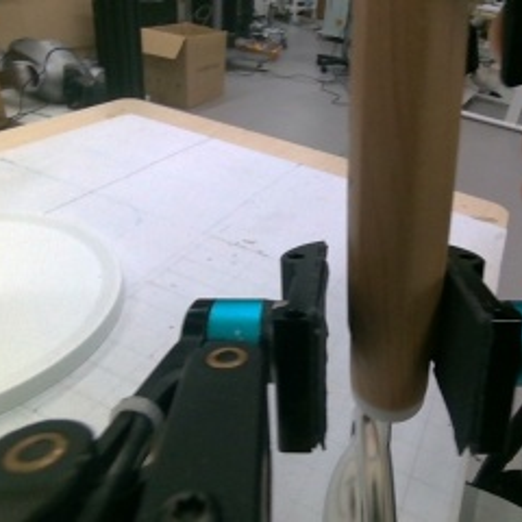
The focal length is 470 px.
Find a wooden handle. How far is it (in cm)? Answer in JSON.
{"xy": [412, 31], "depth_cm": 7.1}
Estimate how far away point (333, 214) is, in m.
0.480
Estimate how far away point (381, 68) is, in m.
0.074
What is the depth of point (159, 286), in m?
0.345
